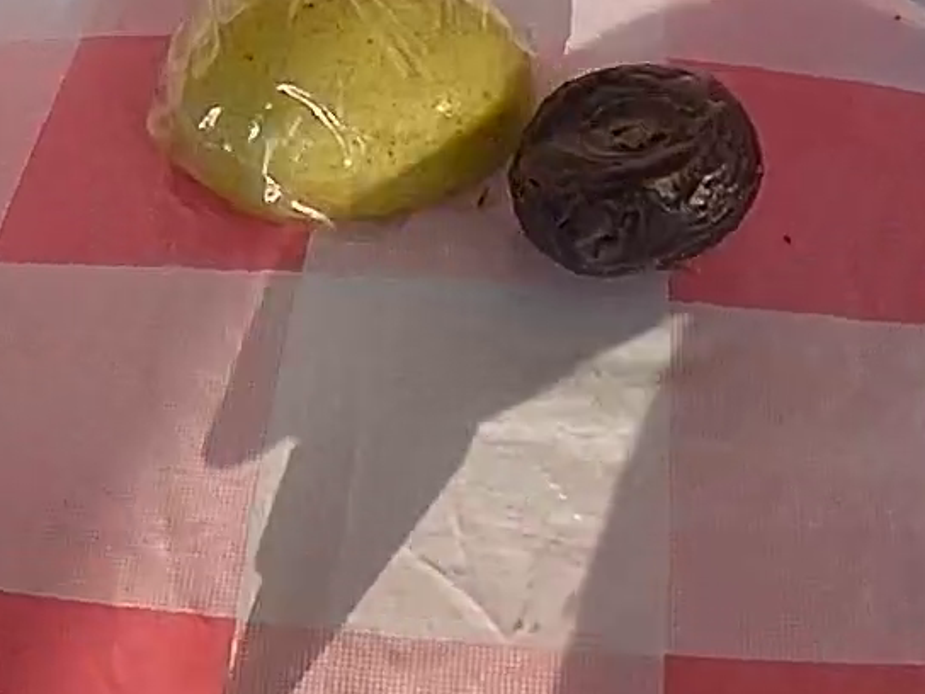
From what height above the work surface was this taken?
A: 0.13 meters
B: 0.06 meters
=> A
